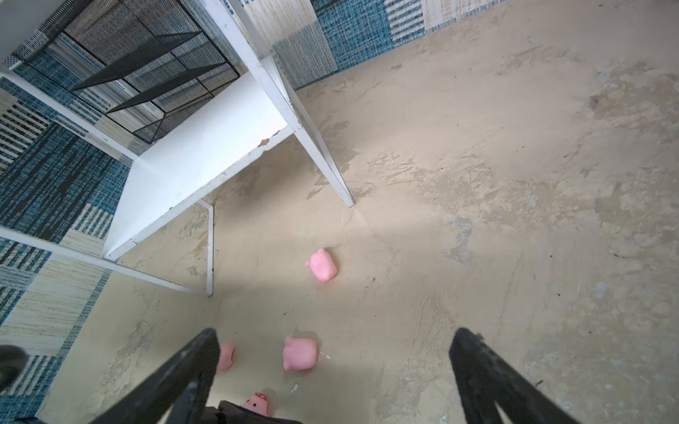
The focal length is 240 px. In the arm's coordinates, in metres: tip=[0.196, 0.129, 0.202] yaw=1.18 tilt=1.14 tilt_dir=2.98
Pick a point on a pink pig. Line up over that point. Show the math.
Pink pig: at (321, 264)
Spot straight below the gripper: (418, 371)
Gap right in the image ≈ -0.096 m
Gap up in the image ≈ 0.113 m
Image right, in the arm's axes = (cos(yaw), sin(yaw)) = (cos(1.18), sin(1.18)) = (0.381, 0.925)
Image up, in the arm's axes = (-sin(yaw), cos(yaw)) = (-0.925, 0.381)
Move = gap right × image right + gap up × image up = -0.096 × (0.381, 0.925) + 0.113 × (-0.925, 0.381) = (-0.141, -0.046) m
Goal = tip + move = (0.196, 0.129) + (-0.141, -0.046) = (0.055, 0.083) m
Length of the move = √((-0.141)² + (-0.046)²) = 0.148 m
Lined up to begin with (within 0.02 m)? 0.148 ≥ 0.02, so no
